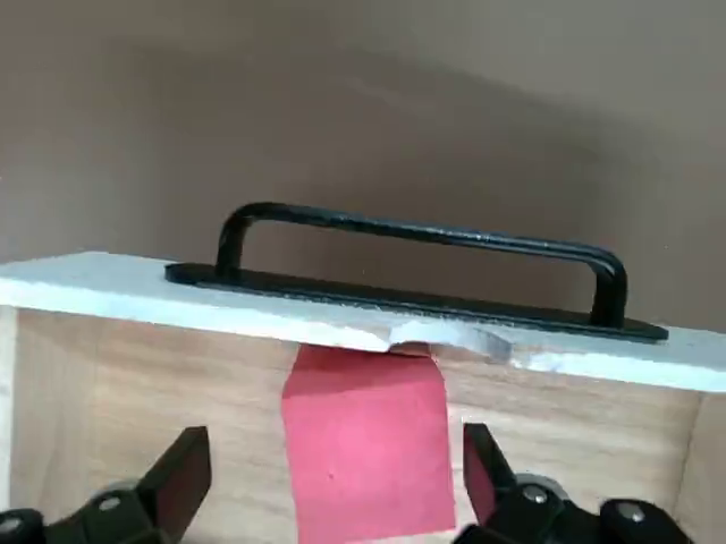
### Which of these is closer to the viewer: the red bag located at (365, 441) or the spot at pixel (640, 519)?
spot at pixel (640, 519)

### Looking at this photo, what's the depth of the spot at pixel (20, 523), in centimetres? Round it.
9

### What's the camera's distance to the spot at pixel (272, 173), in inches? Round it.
12

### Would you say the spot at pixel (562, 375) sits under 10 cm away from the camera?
No

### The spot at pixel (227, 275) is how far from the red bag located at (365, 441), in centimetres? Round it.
8

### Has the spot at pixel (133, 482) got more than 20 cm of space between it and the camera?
No

